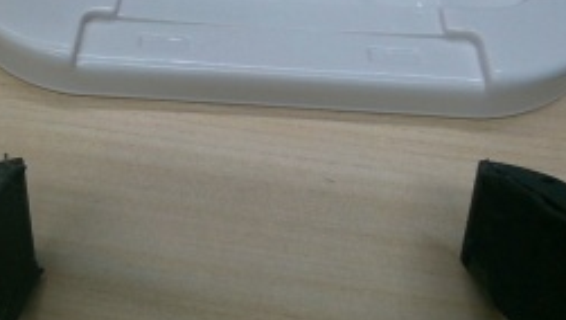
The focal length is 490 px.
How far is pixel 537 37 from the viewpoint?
4.74 inches

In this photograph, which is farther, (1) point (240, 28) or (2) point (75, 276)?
(1) point (240, 28)

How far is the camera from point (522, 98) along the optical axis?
0.390 feet

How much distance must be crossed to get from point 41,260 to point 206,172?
3.8 cm

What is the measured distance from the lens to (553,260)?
0.073m

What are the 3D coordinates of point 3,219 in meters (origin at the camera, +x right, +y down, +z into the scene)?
(-0.042, 0.009, 0.068)

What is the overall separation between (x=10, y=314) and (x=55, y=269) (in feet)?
0.038

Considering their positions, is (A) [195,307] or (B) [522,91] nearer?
(A) [195,307]

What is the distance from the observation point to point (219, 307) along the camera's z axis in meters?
0.092

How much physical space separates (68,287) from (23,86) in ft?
0.169

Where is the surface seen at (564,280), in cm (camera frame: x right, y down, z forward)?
(3.7, 1.6, 7.2)

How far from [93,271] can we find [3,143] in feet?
0.124

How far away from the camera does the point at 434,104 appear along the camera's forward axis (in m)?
0.117

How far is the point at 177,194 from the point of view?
102mm

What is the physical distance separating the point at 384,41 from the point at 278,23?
0.082ft

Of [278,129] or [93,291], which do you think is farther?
[278,129]

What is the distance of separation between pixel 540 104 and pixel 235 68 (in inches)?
2.80

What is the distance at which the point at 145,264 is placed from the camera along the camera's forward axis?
94 millimetres

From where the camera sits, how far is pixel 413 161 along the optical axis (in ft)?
0.375

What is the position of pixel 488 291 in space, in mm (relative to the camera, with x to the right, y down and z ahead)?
(36, 23, 94)

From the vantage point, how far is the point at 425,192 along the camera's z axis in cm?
11.1
